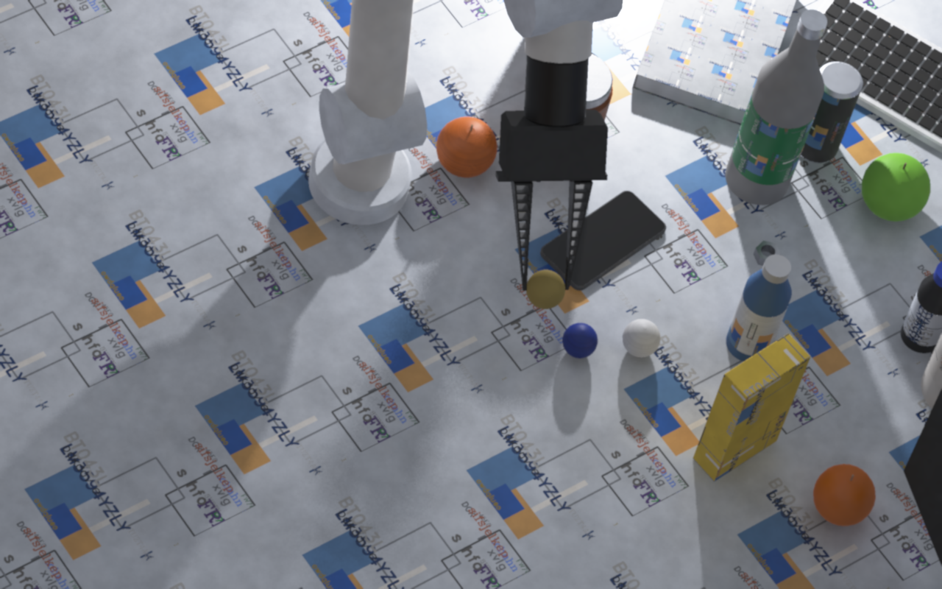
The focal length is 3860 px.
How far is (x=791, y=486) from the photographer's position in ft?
13.990

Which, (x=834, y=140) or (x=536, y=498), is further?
(x=834, y=140)

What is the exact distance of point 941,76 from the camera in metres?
4.600

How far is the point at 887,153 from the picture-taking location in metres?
4.545

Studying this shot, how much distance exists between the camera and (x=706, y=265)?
4415 mm

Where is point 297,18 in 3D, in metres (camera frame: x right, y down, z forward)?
(-0.203, -0.324, 4.527)

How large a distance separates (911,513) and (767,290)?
0.968 ft

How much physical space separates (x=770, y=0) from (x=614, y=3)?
34.25 inches

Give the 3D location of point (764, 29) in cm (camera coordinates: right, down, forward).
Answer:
(34.9, -31.6, 458.7)

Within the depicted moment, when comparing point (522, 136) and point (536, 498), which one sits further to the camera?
point (536, 498)

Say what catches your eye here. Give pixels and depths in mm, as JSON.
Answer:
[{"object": "ball", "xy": [580, 340], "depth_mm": 4287}]

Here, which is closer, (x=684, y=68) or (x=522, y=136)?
(x=522, y=136)

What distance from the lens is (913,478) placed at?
4186mm

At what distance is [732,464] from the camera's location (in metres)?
4.251

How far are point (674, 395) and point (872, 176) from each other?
37.1 cm

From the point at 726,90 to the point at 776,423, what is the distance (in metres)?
0.476

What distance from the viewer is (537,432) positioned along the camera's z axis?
13.958 ft

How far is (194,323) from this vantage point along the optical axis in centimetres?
426.8
